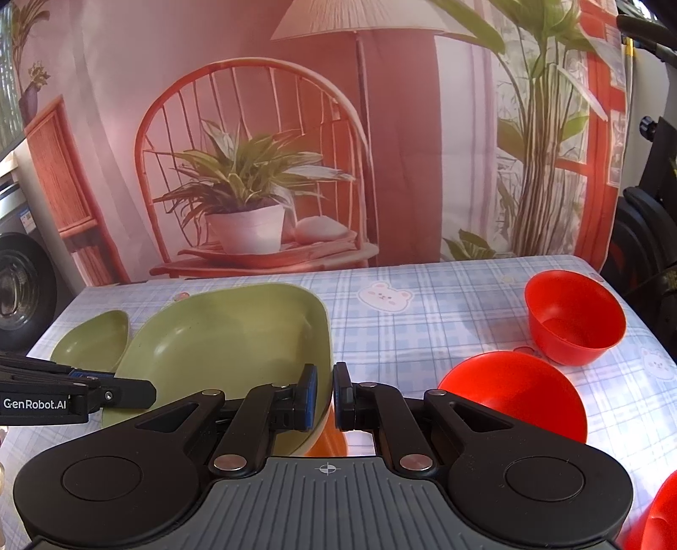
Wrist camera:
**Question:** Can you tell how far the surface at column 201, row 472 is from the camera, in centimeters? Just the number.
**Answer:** 5.4

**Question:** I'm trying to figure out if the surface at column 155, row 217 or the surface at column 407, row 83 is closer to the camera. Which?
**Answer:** surface at column 407, row 83

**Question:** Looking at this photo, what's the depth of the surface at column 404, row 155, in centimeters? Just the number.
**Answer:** 44.5

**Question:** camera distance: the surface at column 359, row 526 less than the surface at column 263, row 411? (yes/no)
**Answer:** Yes

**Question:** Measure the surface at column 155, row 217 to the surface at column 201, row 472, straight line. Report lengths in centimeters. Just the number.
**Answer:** 60.3

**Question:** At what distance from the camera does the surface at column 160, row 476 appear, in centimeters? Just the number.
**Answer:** 4.8

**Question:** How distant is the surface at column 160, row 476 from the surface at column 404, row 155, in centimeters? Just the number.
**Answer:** 49.4

